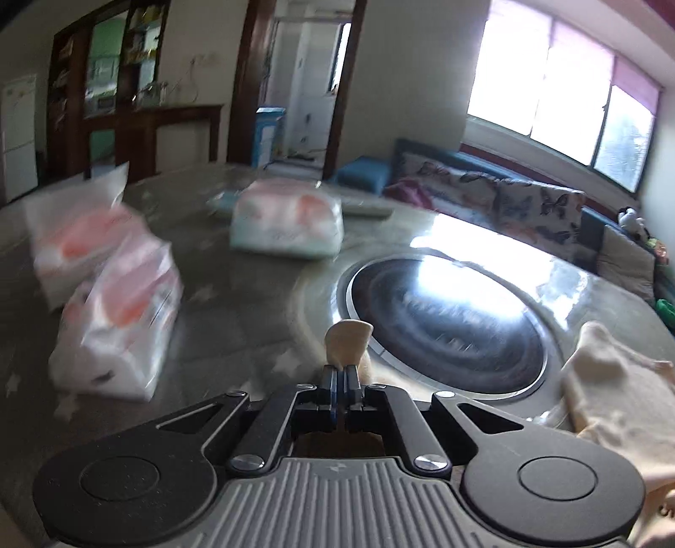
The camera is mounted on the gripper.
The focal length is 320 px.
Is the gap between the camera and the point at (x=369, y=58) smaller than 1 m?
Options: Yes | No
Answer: No
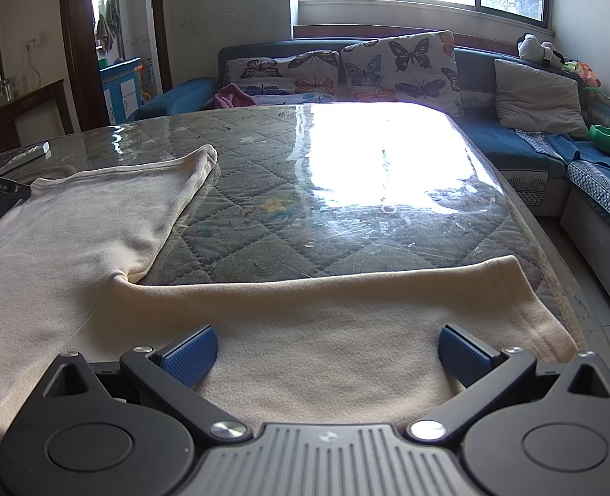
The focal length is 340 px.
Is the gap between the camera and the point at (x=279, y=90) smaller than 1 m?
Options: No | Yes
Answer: No
